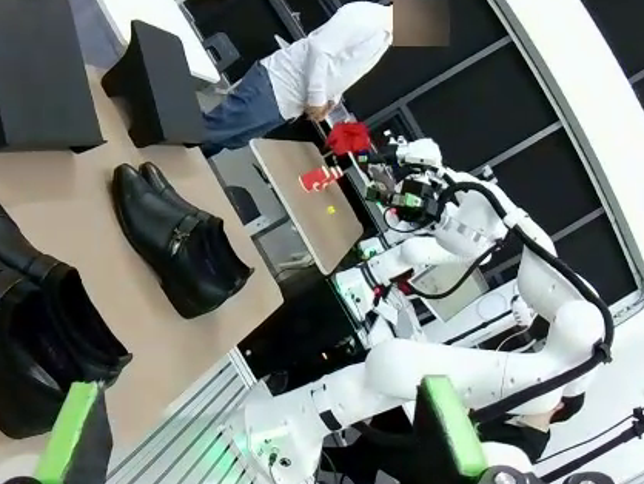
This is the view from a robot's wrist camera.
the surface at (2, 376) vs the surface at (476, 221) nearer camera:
The surface at (2, 376).
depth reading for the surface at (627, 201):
3.77 metres.
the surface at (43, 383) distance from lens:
0.43 metres.
